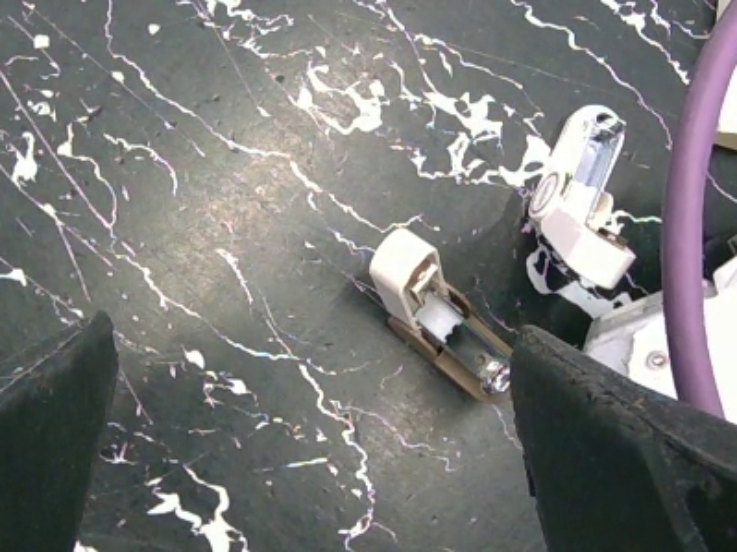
### depth of pixel (157, 23)
A rough figure will do. Say it as you would aloud.
twelve inches

### Can you tell how far pixel (730, 453) is from the camera? A rough figure will do. Say it as you would aloud.
three inches

### Tell me if pixel (486, 322) is nearer to the camera than 20 inches. Return a boolean.
true

